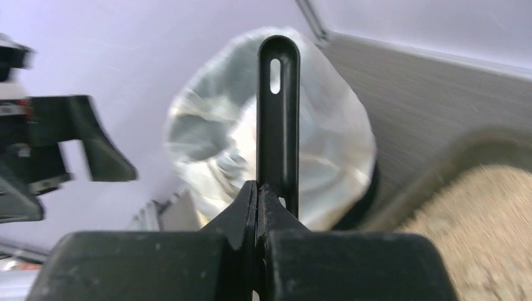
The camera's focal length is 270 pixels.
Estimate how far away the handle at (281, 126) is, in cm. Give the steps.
Real size ~ 2.1 cm
Edges: (257, 126), (298, 126)
Apparent size = 298 - 257 = 41 px
Depth = focal length * real size / apparent size = 270 * 2.1 / 41 = 13.8 cm
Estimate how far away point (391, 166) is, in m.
0.450
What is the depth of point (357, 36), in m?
0.682
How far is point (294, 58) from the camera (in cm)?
13.7
